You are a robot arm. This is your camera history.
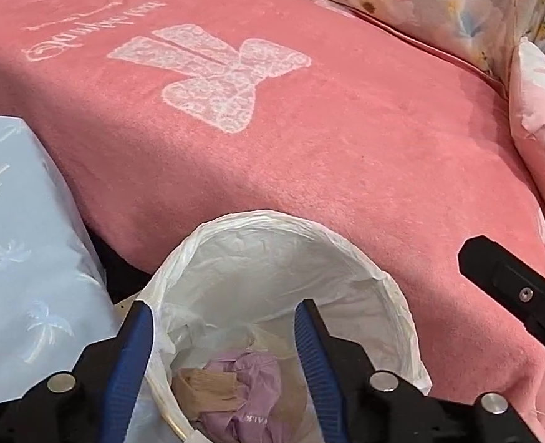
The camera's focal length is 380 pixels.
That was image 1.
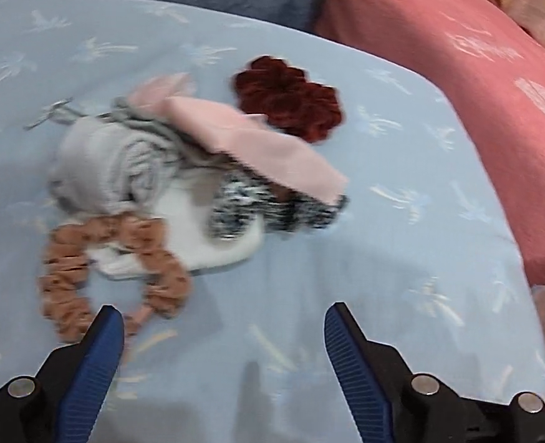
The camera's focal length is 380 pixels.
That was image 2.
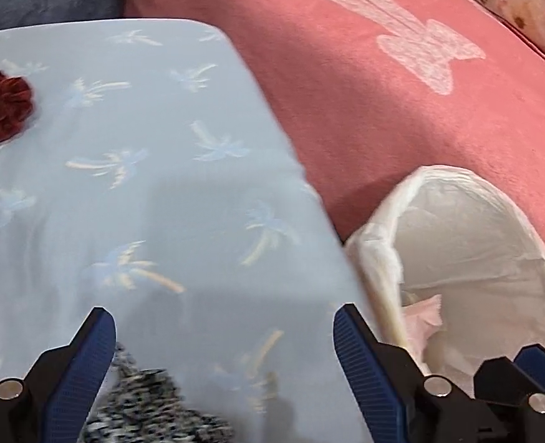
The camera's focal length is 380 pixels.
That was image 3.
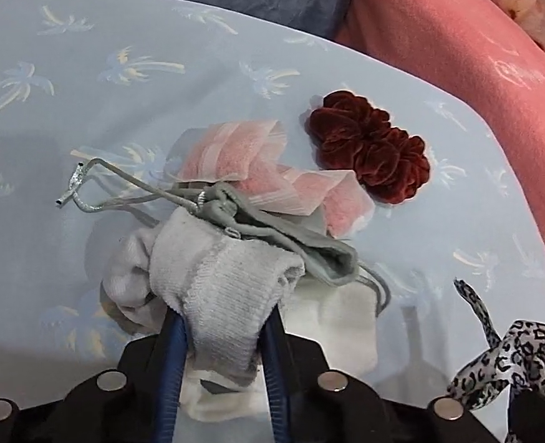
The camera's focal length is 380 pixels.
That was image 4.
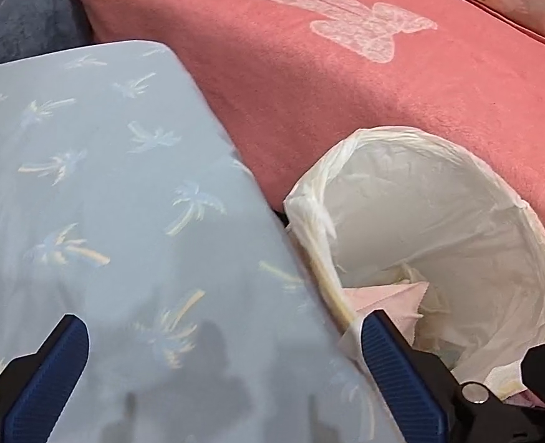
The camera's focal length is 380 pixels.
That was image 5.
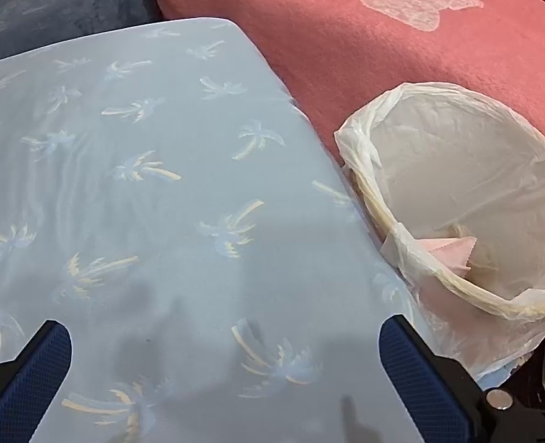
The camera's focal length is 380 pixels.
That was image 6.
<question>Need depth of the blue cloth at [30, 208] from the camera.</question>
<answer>24.5 cm or so.</answer>
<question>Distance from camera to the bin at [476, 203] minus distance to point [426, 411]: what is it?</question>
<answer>Around 32.5 cm, I think.</answer>
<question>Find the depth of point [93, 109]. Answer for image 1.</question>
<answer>Roughly 38.4 cm from the viewpoint.</answer>
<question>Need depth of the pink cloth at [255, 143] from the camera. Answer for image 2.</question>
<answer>Roughly 18.7 cm from the viewpoint.</answer>
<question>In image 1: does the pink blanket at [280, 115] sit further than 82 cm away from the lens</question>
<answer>no</answer>
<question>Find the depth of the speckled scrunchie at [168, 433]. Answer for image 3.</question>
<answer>That's 14.9 cm.</answer>
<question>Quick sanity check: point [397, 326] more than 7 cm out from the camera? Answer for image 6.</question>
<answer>yes</answer>
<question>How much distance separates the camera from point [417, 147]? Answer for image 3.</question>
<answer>Estimated at 37.8 cm.</answer>
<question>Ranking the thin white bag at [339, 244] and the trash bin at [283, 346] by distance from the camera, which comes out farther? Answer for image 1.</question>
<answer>It would be the trash bin.</answer>
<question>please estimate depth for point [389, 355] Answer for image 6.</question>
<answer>It's roughly 11.0 cm from the lens.</answer>
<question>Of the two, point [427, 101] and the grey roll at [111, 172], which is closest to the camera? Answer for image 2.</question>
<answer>Closer: the grey roll at [111, 172]</answer>
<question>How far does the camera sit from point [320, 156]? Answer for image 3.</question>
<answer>45.7 cm.</answer>
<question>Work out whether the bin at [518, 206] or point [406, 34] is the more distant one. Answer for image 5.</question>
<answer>Point [406, 34] is the farther one.</answer>
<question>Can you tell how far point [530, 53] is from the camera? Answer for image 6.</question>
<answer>Looks like 40.3 cm.</answer>
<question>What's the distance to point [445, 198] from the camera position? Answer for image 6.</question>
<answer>That's 42.9 cm.</answer>
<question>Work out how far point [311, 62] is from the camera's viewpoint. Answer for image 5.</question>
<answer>It's 38.6 cm away.</answer>
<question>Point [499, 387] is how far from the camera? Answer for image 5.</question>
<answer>I'd estimate 19.5 cm.</answer>
